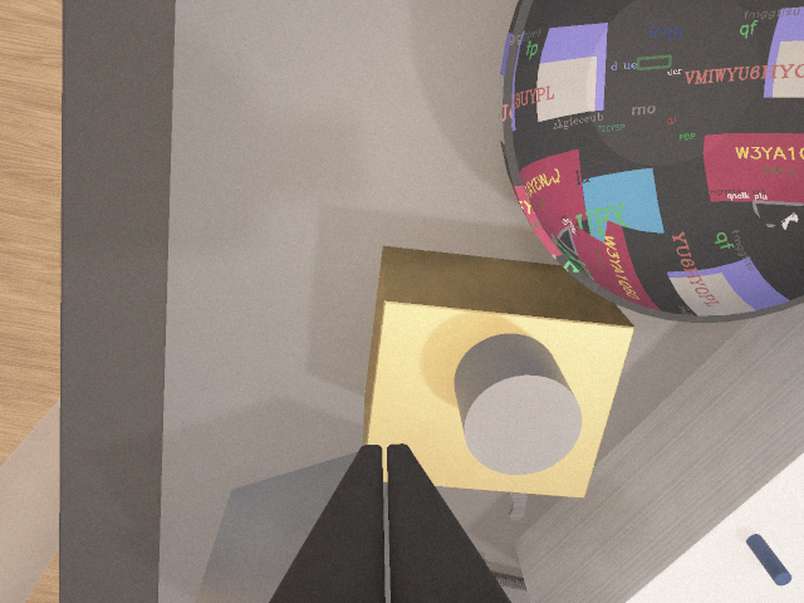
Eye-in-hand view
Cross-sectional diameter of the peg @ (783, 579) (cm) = 0.6 cm
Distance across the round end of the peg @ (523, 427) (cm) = 3.4 cm
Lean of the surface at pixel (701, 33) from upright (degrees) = 90 deg
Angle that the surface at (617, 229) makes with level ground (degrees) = 48 deg
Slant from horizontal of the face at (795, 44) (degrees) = 33 deg
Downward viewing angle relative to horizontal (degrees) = 67 deg
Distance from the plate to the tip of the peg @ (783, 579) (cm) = 1.7 cm
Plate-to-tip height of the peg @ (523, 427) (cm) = 2.6 cm
